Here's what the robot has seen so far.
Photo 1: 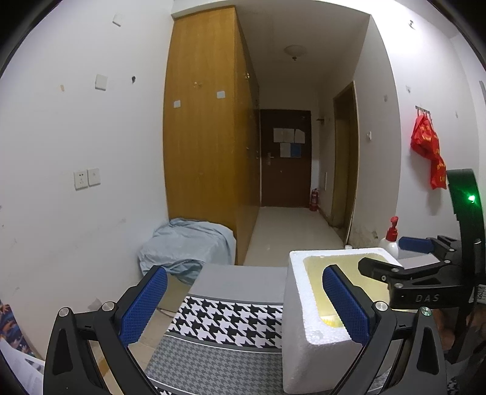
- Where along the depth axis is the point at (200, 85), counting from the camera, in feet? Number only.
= 3.8
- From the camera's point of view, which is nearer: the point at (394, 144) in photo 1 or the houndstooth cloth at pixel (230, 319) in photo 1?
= houndstooth cloth at pixel (230, 319) in photo 1
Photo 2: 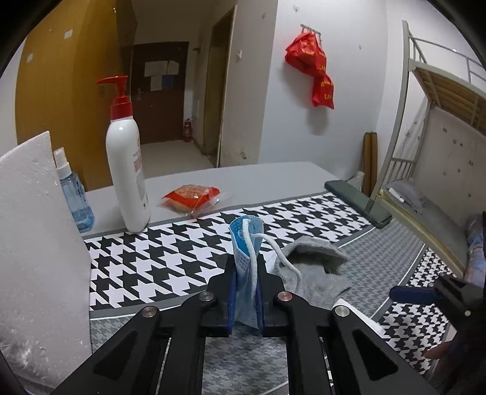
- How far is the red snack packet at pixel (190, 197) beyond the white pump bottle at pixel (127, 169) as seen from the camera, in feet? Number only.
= 0.3
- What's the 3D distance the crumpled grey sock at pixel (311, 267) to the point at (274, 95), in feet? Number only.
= 4.1
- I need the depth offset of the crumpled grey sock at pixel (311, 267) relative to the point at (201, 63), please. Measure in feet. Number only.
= -6.8
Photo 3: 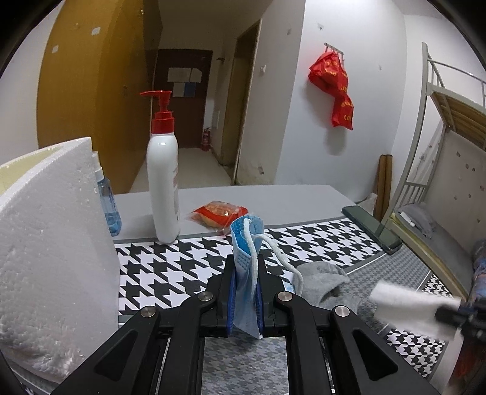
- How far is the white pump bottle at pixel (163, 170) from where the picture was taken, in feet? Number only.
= 0.6
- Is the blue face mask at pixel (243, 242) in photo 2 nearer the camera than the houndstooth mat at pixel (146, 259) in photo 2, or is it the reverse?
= blue face mask
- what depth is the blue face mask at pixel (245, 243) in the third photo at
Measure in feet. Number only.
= 0.4
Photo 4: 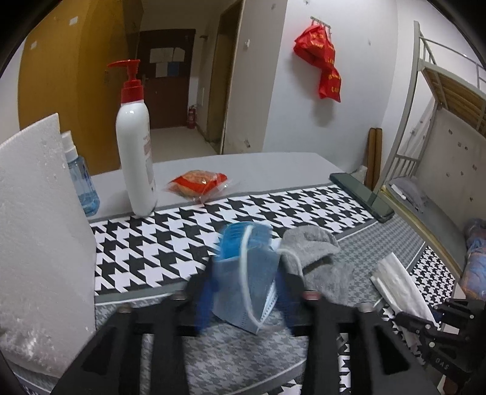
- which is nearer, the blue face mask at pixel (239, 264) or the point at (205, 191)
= blue face mask at pixel (239, 264)
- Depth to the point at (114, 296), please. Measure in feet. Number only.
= 0.4
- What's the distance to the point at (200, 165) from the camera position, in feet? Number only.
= 1.2
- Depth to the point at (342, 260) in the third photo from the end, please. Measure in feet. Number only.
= 0.6
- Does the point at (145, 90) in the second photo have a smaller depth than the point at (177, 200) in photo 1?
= no
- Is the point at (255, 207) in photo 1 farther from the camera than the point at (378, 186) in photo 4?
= yes
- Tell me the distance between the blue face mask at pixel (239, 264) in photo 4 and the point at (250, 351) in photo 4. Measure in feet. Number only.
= 0.3
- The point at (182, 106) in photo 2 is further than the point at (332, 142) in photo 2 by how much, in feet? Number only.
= 4.9
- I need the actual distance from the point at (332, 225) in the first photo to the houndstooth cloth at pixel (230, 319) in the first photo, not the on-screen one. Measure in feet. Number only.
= 9.3
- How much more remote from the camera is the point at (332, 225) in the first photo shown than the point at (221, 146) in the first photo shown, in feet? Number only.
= 4.8
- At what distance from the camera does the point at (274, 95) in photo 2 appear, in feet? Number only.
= 3.5
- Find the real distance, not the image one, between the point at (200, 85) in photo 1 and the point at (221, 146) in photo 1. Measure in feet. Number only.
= 1.8
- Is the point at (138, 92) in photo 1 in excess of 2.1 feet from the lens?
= yes
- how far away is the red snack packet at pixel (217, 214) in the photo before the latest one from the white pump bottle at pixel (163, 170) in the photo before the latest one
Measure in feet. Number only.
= 0.4
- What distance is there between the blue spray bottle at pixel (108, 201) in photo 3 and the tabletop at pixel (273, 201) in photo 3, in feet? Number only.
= 1.0
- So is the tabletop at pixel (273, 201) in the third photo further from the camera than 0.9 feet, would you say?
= yes
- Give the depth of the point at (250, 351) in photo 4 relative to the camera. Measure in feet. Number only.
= 0.4
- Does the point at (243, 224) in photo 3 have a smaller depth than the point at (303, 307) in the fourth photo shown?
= no
